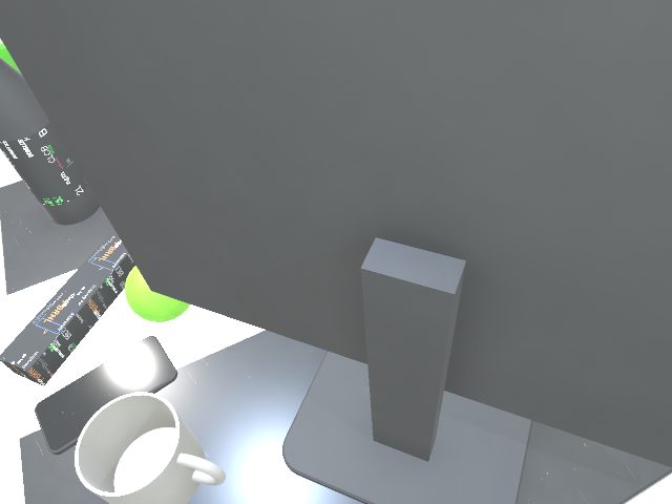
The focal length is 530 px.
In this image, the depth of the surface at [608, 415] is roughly 14.3 inches.
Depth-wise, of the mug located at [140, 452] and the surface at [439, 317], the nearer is the surface at [439, 317].
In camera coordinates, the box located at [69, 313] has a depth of 23.8 inches.
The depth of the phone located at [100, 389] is 22.4 inches.
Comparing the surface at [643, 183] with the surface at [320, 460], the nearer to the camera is the surface at [643, 183].
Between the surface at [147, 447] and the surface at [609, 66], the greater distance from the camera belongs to the surface at [147, 447].
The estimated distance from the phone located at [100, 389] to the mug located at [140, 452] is 3.5 inches.
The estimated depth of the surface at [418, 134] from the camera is 9.8 inches.
